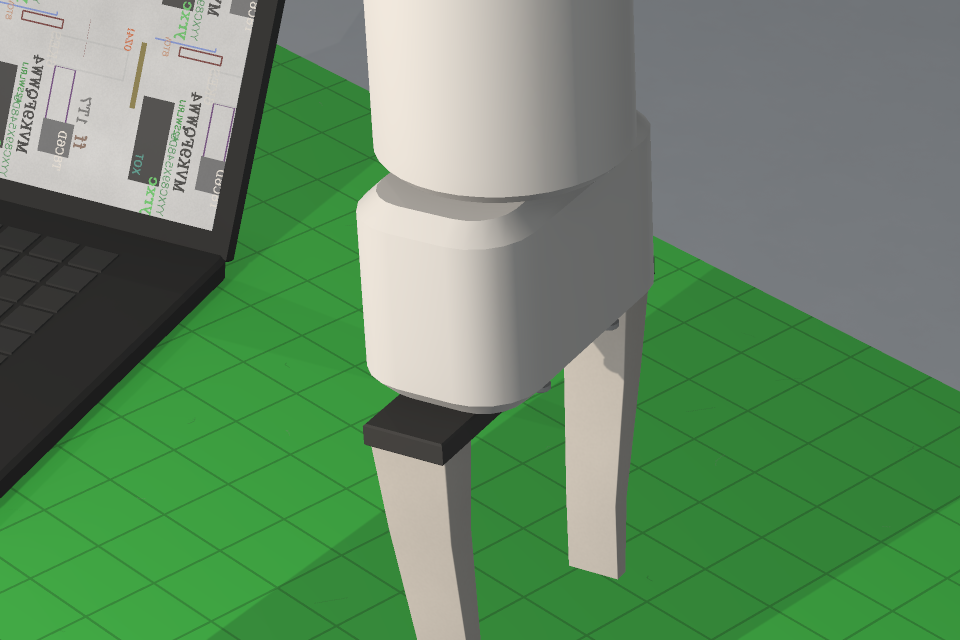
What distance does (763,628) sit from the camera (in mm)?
1311

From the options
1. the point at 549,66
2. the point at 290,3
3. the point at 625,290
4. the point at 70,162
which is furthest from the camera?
the point at 290,3

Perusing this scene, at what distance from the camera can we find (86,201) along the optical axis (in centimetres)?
153.3

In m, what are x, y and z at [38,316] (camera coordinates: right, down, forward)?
(-0.184, -0.001, 1.460)

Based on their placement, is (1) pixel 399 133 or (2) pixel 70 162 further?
(2) pixel 70 162

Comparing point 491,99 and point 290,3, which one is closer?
point 491,99

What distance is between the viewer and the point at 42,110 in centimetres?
153.8

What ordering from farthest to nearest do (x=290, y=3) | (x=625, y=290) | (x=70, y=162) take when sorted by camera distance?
(x=290, y=3) → (x=70, y=162) → (x=625, y=290)

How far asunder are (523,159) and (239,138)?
0.711 meters

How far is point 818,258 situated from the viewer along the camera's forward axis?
115.55 inches

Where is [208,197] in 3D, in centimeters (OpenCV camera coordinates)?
(-11.7, -5.3, 151.3)

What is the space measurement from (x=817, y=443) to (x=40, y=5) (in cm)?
39.5

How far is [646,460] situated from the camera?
140.8 cm

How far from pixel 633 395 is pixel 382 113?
0.130 m

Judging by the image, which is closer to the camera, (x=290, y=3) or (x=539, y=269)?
(x=539, y=269)

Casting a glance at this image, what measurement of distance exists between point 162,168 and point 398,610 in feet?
0.956

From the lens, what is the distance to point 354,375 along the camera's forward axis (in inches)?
57.28

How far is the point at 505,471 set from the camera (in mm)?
1397

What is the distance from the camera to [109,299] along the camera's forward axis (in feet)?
4.844

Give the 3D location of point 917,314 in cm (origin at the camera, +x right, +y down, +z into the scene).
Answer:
(35.7, -0.4, 286.1)

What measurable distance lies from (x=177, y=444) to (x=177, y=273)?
0.384ft

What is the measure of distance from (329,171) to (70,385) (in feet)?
0.769

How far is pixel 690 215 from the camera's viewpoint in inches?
117.73
